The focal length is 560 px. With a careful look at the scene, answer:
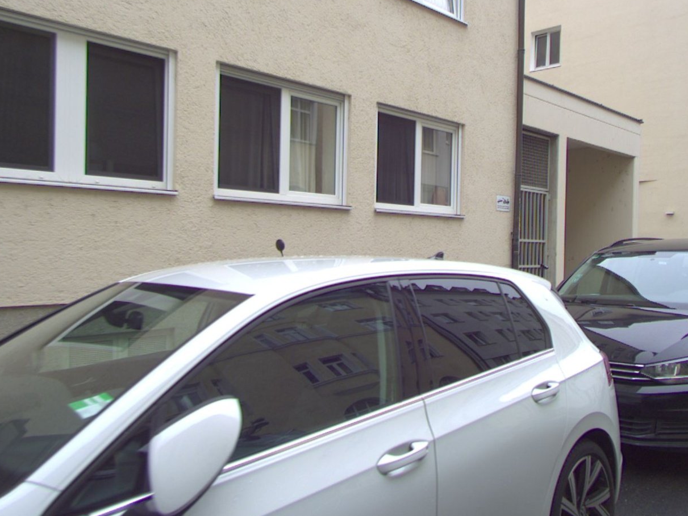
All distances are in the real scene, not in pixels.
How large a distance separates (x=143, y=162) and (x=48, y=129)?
2.69ft

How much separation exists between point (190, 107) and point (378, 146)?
9.17 feet

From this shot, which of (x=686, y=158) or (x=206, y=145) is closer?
(x=206, y=145)

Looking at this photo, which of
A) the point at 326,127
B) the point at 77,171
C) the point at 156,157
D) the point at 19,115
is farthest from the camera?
the point at 326,127

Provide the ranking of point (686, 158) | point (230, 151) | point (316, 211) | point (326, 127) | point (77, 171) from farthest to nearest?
point (686, 158)
point (326, 127)
point (316, 211)
point (230, 151)
point (77, 171)

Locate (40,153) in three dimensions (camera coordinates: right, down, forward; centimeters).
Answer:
(-254, -85, 469)

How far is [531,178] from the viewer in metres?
10.6

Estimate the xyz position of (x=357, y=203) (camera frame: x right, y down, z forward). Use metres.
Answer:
(0.17, -0.65, 6.96)

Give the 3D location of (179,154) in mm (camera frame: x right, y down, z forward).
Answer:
(-1591, -960, 5422)

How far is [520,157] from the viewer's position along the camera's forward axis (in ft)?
35.4

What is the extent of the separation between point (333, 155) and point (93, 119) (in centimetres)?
297

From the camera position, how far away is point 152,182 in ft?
17.6

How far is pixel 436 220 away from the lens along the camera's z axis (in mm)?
7950

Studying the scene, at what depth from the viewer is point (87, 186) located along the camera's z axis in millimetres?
4890

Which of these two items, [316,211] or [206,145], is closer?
[206,145]

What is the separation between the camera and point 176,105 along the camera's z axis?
213 inches

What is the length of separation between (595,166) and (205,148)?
10.6m

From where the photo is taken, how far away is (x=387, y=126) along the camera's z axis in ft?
24.9

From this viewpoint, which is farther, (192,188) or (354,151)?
(354,151)

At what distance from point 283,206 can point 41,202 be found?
95.7 inches

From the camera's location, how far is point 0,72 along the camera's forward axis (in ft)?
14.7

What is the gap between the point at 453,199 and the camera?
841 cm

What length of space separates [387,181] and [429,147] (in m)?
1.45
